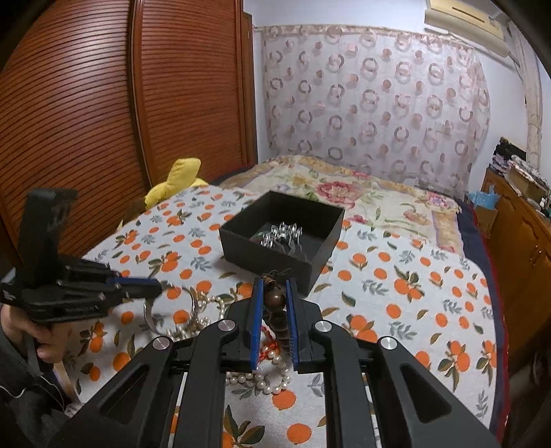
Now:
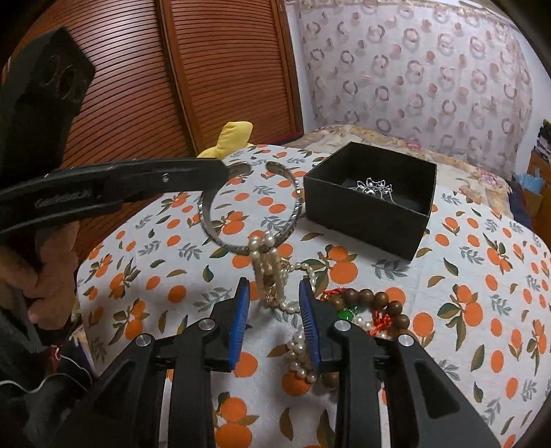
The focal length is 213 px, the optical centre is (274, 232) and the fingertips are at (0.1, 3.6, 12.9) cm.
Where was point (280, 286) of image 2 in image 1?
[197, 314]
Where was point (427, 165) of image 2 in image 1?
[335, 210]
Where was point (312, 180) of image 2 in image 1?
[224, 232]
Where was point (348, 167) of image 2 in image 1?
[269, 211]
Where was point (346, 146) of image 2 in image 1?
[265, 195]
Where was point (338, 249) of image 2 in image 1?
[246, 285]
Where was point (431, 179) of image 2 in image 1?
[334, 224]
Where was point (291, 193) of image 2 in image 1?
[218, 236]
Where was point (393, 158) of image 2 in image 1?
[307, 204]
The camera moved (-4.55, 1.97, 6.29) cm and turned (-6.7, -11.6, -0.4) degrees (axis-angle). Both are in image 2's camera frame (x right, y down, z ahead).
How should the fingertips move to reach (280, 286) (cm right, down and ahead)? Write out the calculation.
Same point in image 1: (197, 314)
Lens distortion: too large to triangulate
Depth ≈ 13.7 cm
Right of the camera = (x - centre x) · depth / focal length = (280 - 274) · 13.7 / 213 = 0.4 cm
Down from the camera = (y - centre y) · depth / focal length = (286 - 232) · 13.7 / 213 = 3.5 cm
Offset = (right, down, depth) - fingertips = (0.4, 3.5, 13.7) - (0.1, 3.6, 12.9) = (0.3, -0.1, 0.8) cm
Between the fingers? maybe
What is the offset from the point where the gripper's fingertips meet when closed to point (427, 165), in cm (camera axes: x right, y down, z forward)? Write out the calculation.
Same point in image 1: (335, 210)
Lens distortion: too large to triangulate
Depth ≈ 20.7 cm
Right of the camera ≈ 19.4 cm
Down from the camera ≈ -8.5 cm
Offset = (right, down, depth) - fingertips = (19.4, -8.5, 20.7) - (0.1, 3.6, 12.9) = (19.3, -12.1, 7.8) cm
Between the fingers? no
